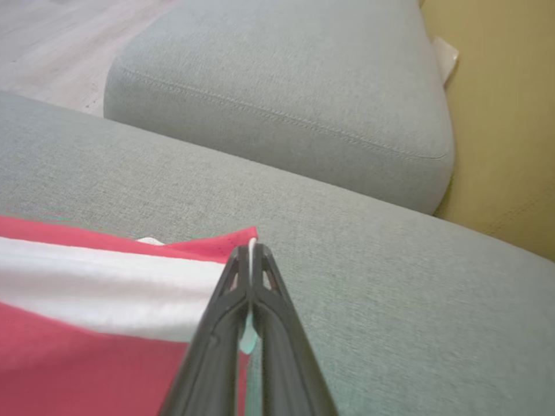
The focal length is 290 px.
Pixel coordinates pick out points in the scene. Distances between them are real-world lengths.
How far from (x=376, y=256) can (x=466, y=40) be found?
2.173 ft

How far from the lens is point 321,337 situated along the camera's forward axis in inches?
6.77

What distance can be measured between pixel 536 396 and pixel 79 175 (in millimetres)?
360

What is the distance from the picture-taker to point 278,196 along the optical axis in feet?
0.833

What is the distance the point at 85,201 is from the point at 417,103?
48.3 centimetres

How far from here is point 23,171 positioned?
209 millimetres

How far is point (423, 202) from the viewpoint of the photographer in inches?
17.86

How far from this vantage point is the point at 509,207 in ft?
1.285

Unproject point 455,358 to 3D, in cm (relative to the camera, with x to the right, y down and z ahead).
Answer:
(11.4, 9.7, 18.4)

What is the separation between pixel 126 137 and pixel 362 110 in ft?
1.046

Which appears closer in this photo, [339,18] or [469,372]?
[469,372]

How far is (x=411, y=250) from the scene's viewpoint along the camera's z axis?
245 mm

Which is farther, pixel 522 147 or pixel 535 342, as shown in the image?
pixel 522 147

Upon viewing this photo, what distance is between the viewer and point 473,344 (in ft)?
0.639

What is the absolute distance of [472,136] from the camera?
1.626 feet

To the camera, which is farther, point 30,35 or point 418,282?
point 30,35

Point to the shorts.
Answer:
(21, 312)

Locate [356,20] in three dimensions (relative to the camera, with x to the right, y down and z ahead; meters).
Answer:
(0.164, -0.393, 0.641)
